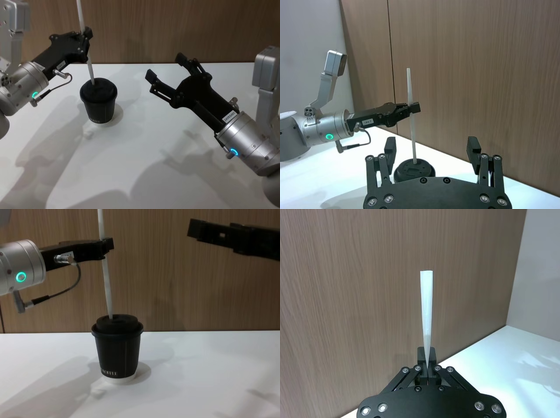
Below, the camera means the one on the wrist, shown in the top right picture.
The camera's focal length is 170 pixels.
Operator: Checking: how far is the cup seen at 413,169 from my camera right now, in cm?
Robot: Close to 36.4 centimeters.
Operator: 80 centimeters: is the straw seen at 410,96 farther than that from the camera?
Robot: No.
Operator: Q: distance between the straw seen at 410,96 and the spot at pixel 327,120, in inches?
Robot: About 6.4 inches.
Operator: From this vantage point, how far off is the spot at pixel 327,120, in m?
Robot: Roughly 0.317 meters from the viewpoint.
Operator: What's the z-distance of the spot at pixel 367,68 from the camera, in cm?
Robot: Somewhere near 79.4 centimeters.
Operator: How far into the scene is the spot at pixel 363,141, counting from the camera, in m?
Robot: 0.725 meters or so.
